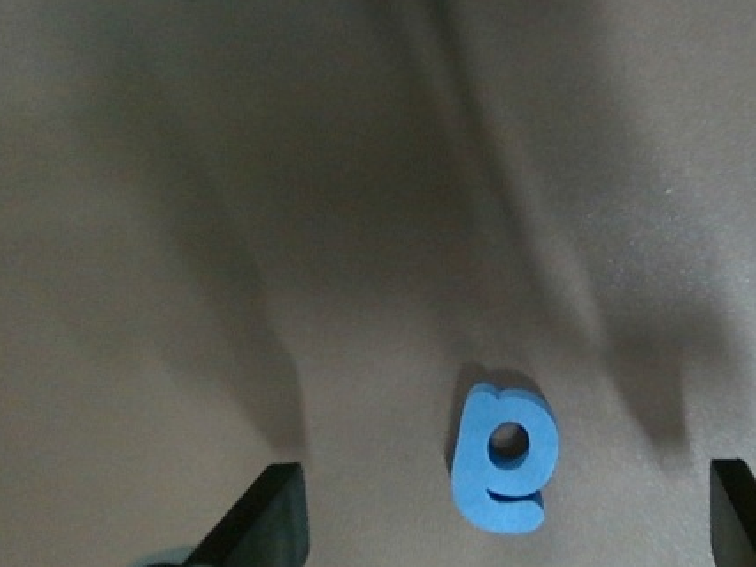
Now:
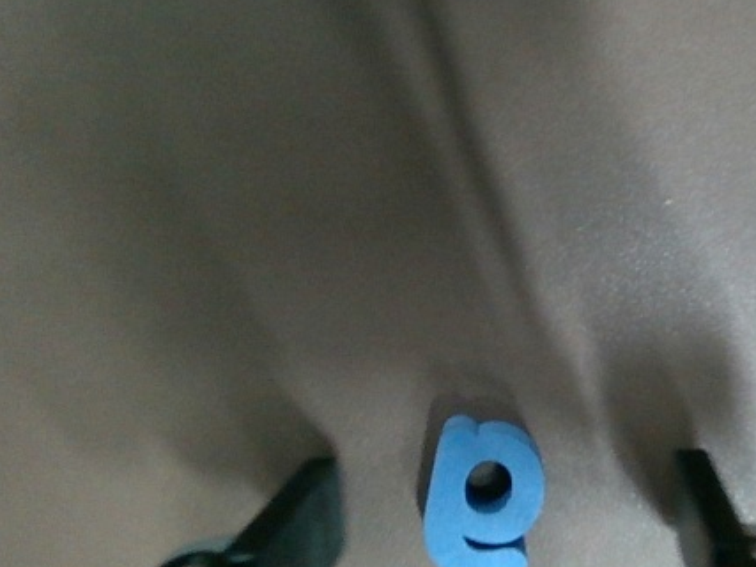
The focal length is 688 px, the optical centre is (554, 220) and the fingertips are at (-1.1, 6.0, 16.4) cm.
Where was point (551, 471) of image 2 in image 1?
[565, 433]
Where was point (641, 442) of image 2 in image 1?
[646, 409]
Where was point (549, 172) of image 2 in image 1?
[558, 163]
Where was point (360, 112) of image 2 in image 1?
[370, 98]
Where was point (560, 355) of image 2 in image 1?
[572, 330]
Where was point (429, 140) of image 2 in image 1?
[439, 127]
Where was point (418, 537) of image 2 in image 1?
[447, 491]
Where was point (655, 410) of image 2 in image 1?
[659, 381]
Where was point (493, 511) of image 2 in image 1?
[512, 467]
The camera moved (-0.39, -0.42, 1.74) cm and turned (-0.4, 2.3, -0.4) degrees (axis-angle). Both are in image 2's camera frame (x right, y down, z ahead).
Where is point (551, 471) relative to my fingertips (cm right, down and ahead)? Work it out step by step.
In image 1: (565, 433)
Lens distortion: small
With the camera's turn undone = (565, 433) rotated by (0.4, -2.3, 0.4) degrees = (536, 428)
Parallax in y = 428 − 471 = -43 px
Pixels from centre = 428 − 220 = 208 px
Depth = (focal length × move down − pixels from centre × move ahead) / parallax = (688 × (-0.42) − 208 × 1.74) / (-43) = (-288.96 − 361.92) / (-43) = -650.88 / (-43) = 15.1 cm
Right of the camera = (x − centre x) × depth / focal length = (551 − 554) × 15.1 / 688 = -0.1 cm
Down from the camera = (y − centre y) × depth / focal length = (471 − 220) × 15.1 / 688 = 5.5 cm
From the fingertips = (right, down, depth) − fingertips = (-0.1, 5.5, 15.1) − (-1.1, 6.0, 16.4) = (1.0, -0.5, -1.3) cm
Would the fingertips close on that exact spot? yes
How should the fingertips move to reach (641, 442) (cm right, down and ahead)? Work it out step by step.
In image 1: (646, 409)
Lens distortion: small
With the camera's turn undone = (646, 409) rotated by (0.4, -2.3, 0.4) degrees = (617, 404)
Parallax in y = 404 − 442 = -38 px
Pixels from centre = 404 − 220 = 184 px
Depth = (focal length × move down − pixels from centre × move ahead) / parallax = (688 × (-0.42) − 184 × 1.74) / (-38) = (-288.96 − 320.16) / (-38) = -609.12 / (-38) = 16.0 cm
Right of the camera = (x − centre x) × depth / focal length = (641 − 554) × 16.0 / 688 = 2.0 cm
Down from the camera = (y − centre y) × depth / focal length = (442 − 220) × 16.0 / 688 = 5.2 cm
From the fingertips = (right, down, depth) − fingertips = (2.0, 5.2, 16.0) − (-1.1, 6.0, 16.4) = (3.1, -0.8, -0.4) cm
Would the fingertips close on that exact spot? maybe
